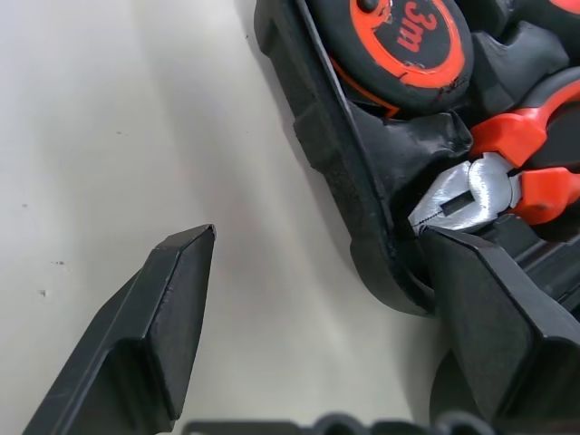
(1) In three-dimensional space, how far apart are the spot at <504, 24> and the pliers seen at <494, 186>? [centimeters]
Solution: About 7.3 centimetres
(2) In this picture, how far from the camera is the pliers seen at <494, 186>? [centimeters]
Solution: About 11.6 centimetres
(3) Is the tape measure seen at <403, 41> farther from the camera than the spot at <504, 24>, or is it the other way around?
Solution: The spot at <504, 24>
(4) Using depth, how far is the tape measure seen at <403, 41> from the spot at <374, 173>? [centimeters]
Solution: About 4.8 centimetres
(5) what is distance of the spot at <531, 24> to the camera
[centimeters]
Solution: About 14.5 centimetres
